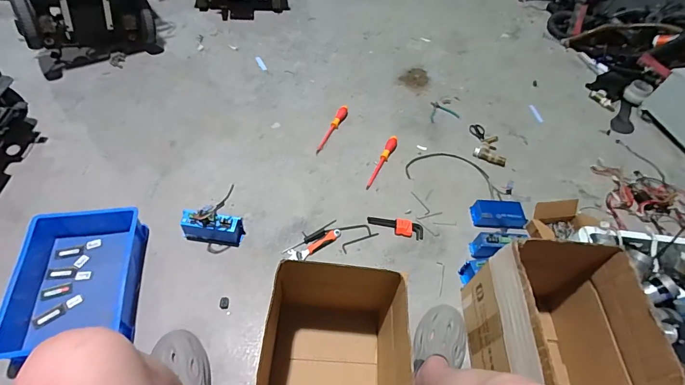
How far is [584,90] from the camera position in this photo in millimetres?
1528

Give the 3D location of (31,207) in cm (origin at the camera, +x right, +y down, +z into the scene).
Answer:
(-86.0, 4.1, 101.5)

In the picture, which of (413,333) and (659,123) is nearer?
(413,333)

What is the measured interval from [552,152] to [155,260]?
1.348m

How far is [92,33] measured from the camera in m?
1.401

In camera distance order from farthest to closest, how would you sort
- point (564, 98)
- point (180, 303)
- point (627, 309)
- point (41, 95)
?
1. point (564, 98)
2. point (41, 95)
3. point (180, 303)
4. point (627, 309)

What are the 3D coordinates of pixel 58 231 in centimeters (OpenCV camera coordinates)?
(-71.9, 9.8, 92.9)

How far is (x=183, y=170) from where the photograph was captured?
3.807 ft

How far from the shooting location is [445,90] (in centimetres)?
150.6

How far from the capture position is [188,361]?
783mm

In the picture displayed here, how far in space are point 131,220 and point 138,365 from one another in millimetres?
666

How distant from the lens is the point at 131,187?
3.621 feet

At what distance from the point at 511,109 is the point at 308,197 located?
90.7 centimetres

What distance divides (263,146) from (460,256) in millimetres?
726

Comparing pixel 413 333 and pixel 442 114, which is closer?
pixel 413 333

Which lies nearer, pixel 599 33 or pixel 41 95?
pixel 41 95

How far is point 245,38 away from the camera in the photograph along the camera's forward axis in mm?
1600

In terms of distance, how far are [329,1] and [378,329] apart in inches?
62.31

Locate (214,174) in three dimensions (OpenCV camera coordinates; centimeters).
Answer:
(-40.2, -5.7, 115.3)

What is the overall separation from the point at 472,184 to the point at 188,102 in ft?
3.484

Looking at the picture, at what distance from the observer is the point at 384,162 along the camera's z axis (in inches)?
49.45

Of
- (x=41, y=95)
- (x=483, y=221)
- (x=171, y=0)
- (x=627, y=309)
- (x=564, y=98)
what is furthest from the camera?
(x=171, y=0)

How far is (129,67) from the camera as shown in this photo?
1.427 metres
